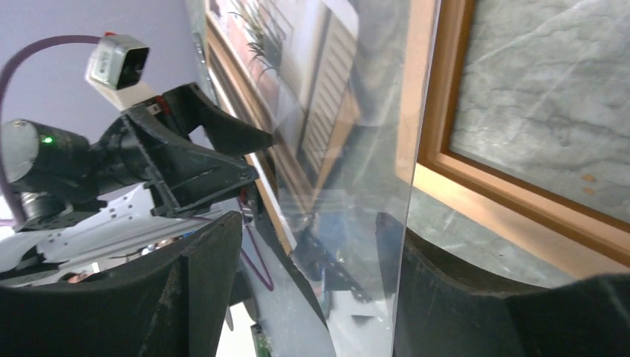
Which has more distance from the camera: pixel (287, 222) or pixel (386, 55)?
Pixel (287, 222).

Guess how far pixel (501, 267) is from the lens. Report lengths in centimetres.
Approx. 16.9 cm.

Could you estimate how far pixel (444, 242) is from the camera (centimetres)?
Approx. 20.1 cm.

